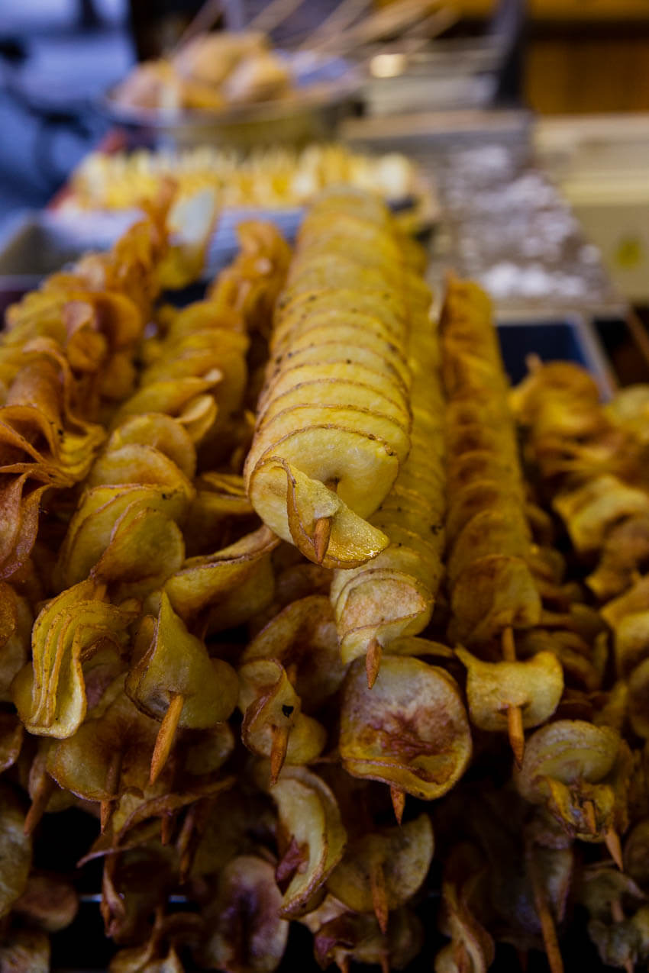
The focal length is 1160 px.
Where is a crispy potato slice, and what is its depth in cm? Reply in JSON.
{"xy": [327, 420], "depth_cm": 39.4}
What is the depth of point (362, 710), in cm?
42.1
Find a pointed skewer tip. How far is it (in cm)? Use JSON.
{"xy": [166, 736], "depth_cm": 39.2}
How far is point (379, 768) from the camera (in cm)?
40.3
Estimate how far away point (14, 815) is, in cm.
44.0
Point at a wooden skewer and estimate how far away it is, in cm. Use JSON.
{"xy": [513, 710], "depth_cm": 41.3}
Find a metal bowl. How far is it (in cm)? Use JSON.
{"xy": [257, 119], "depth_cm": 141.8}
